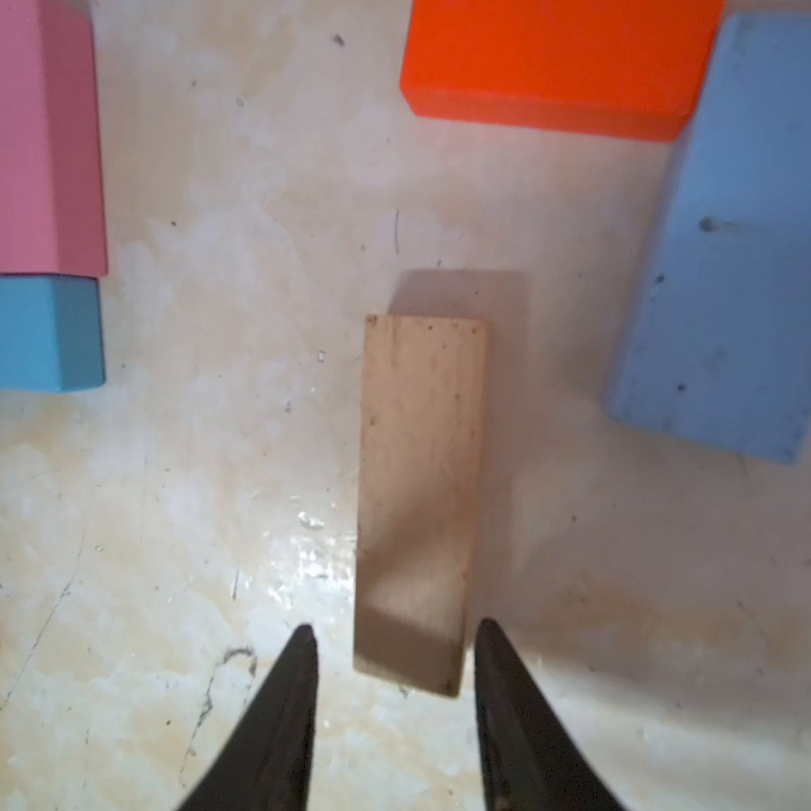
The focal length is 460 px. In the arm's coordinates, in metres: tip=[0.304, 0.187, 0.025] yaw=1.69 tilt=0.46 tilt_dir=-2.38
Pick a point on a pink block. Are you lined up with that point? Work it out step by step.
Pink block: pixel (25, 43)
Going straight down, the gripper lands at: (394, 646)
Error right in the picture ≈ -0.090 m
Error up in the picture ≈ 0.125 m
Picture right, in the arm's axes = (cos(yaw), sin(yaw)) = (cos(1.69), sin(1.69)) = (-0.119, 0.993)
Picture up, in the arm's axes = (-sin(yaw), cos(yaw)) = (-0.993, -0.119)
Move = error right × picture right + error up × picture up = -0.090 × (-0.119, 0.993) + 0.125 × (-0.993, -0.119) = (-0.113, -0.104) m
Goal = tip + move = (0.304, 0.187) + (-0.113, -0.104) = (0.191, 0.083) m
Length of the move = √((-0.113)² + (-0.104)²) = 0.154 m
Lined up (within 0.02 m)? 0.154 ≥ 0.02, so no
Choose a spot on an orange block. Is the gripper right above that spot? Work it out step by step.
Orange block: pixel (574, 65)
Going straight down, the gripper lands at: (394, 646)
Error right in the picture ≈ 0.031 m
Error up in the picture ≈ 0.104 m
Picture right, in the arm's axes = (cos(yaw), sin(yaw)) = (cos(1.69), sin(1.69)) = (-0.119, 0.993)
Picture up, in the arm's axes = (-sin(yaw), cos(yaw)) = (-0.993, -0.119)
Move = error right × picture right + error up × picture up = 0.031 × (-0.119, 0.993) + 0.104 × (-0.993, -0.119) = (-0.107, 0.018) m
Goal = tip + move = (0.304, 0.187) + (-0.107, 0.018) = (0.197, 0.205) m
Length of the move = √((-0.107)² + 0.018²) = 0.109 m
Lined up (within 0.02 m)? 0.109 ≥ 0.02, so no
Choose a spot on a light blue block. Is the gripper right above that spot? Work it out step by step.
Light blue block: pixel (795, 150)
Going straight down, the gripper lands at: (394, 646)
Error right in the picture ≈ 0.062 m
Error up in the picture ≈ 0.088 m
Picture right, in the arm's axes = (cos(yaw), sin(yaw)) = (cos(1.69), sin(1.69)) = (-0.119, 0.993)
Picture up, in the arm's axes = (-sin(yaw), cos(yaw)) = (-0.993, -0.119)
Move = error right × picture right + error up × picture up = 0.062 × (-0.119, 0.993) + 0.088 × (-0.993, -0.119) = (-0.095, 0.051) m
Goal = tip + move = (0.304, 0.187) + (-0.095, 0.051) = (0.209, 0.238) m
Length of the move = √((-0.095)² + 0.051²) = 0.108 m
Lined up (within 0.02 m)? 0.108 ≥ 0.02, so no
